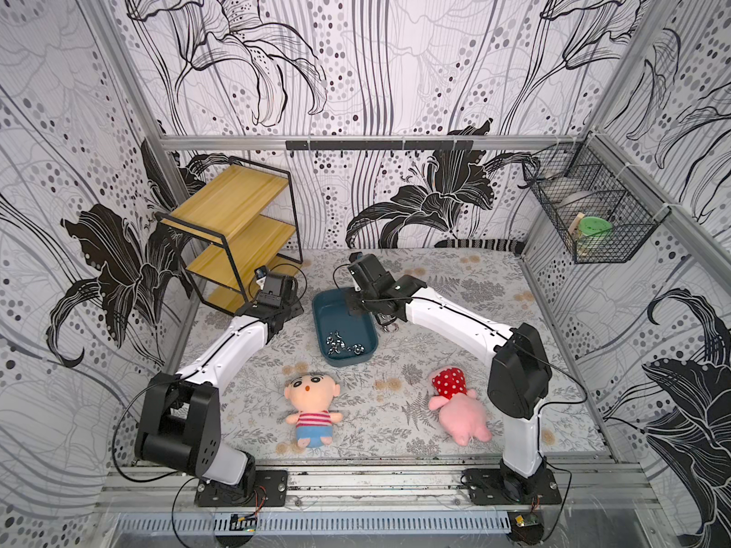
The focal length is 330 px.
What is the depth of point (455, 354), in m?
0.97
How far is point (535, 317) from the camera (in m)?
1.05
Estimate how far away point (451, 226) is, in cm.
120.1
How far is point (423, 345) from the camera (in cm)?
98.6
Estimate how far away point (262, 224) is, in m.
1.08
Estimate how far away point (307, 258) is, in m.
1.20
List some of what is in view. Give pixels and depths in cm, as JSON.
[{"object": "pile of silver wing nuts", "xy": [335, 345], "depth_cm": 97.9}]
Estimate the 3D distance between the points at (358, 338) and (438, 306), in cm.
44.7
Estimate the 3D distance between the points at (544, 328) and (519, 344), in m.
0.58
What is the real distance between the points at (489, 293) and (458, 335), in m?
0.62
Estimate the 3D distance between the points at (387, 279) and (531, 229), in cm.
78.2
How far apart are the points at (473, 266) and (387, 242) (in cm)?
31.9
